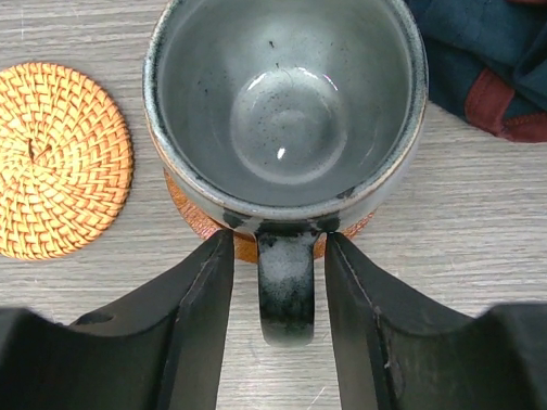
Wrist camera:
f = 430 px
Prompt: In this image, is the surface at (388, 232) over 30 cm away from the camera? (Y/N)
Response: N

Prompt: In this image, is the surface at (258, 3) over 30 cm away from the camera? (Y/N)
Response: N

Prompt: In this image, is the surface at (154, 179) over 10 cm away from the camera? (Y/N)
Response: Y

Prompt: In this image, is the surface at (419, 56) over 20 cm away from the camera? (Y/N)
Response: N

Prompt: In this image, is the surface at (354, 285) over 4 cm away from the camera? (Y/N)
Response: Y

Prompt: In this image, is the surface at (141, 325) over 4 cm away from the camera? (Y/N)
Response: Y

